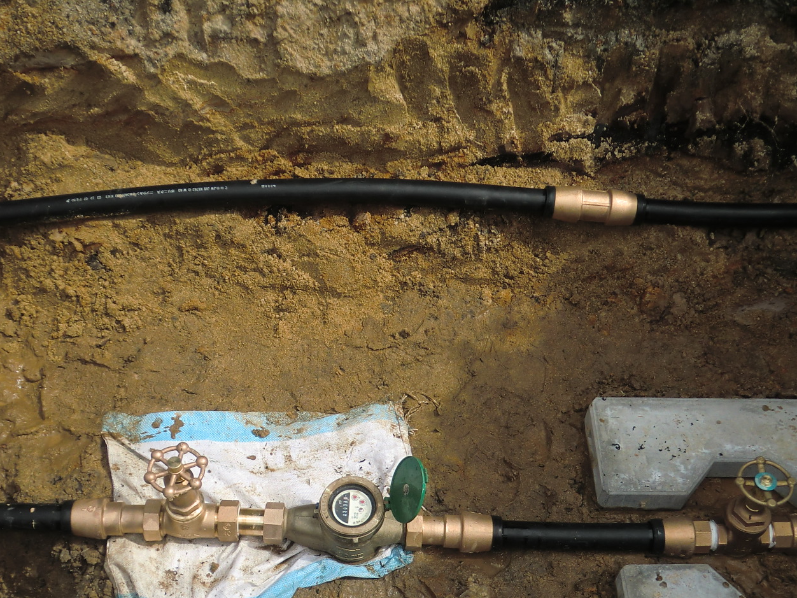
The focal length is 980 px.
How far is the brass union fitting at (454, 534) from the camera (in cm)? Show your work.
Opposite edges: (405, 532), (493, 532)
Actual size ≈ 15.1 cm
Size in the image = 493 - 405 = 88 px
Depth = focal length × actual size / size in the image = 980 × 15.1 / 88 = 168.2 cm
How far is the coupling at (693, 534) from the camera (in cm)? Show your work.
Opposite edges: (663, 537), (725, 535)
Actual size ≈ 10.5 cm
Size in the image = √((725 - 663)² + (537 - 535)²) = 62 px
Depth = focal length × actual size / size in the image = 980 × 10.5 / 62 = 166.0 cm
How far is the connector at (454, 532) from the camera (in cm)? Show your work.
Opposite edges: (405, 528), (493, 533)
Actual size ≈ 15.2 cm
Size in the image = √((493 - 405)² + (533 - 528)²) = 88 px
Depth = focal length × actual size / size in the image = 980 × 15.2 / 88 = 169.3 cm
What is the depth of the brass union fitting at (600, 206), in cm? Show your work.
Opposite edges: (554, 203), (637, 209)
Actual size ≈ 17.0 cm
Size in the image = √((637 - 554)² + (209 - 203)²) = 83 px
Depth = focal length × actual size / size in the image = 980 × 17.0 / 83 = 200.7 cm
